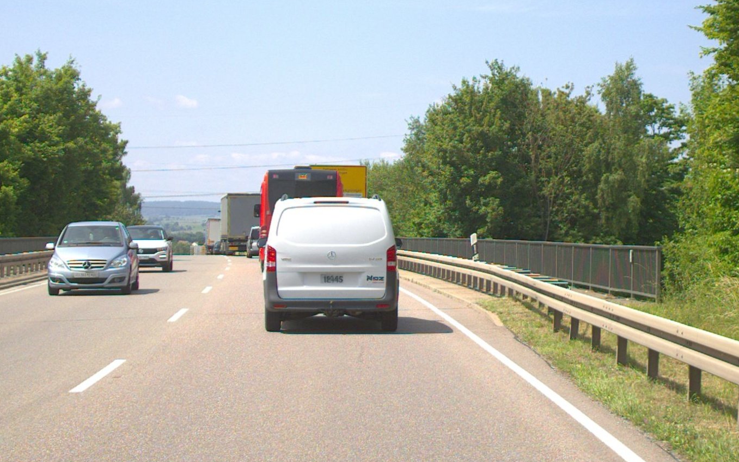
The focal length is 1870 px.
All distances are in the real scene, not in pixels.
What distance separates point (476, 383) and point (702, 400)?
303 centimetres

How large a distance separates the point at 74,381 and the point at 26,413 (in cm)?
289

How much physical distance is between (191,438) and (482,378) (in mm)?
5686

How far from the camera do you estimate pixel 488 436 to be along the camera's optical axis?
13.5 meters

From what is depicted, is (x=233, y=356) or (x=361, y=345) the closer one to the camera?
(x=233, y=356)

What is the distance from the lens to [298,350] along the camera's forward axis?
22.1m

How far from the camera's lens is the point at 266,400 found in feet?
52.7

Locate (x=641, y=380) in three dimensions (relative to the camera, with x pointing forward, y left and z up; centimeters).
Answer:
(1772, -259, -141)

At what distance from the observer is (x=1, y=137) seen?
7440 cm

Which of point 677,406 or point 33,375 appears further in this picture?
point 33,375

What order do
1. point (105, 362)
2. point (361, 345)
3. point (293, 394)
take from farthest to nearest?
1. point (361, 345)
2. point (105, 362)
3. point (293, 394)

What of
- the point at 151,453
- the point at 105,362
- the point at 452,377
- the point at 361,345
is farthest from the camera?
the point at 361,345

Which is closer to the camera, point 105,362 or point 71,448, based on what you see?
point 71,448

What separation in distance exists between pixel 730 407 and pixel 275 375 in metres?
5.09

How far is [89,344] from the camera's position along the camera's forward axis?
23239 mm

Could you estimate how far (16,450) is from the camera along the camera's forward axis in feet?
40.7

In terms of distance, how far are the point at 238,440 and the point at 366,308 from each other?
11745 millimetres

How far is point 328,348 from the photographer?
2248 centimetres

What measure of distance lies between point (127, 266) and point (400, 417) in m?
26.9

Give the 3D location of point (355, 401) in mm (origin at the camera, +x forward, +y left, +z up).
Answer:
(16013, 120, -1451)

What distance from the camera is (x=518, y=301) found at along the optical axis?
104ft

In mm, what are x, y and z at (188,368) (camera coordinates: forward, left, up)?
(19346, 1873, -1416)

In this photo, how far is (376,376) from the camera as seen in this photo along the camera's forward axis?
1857 centimetres
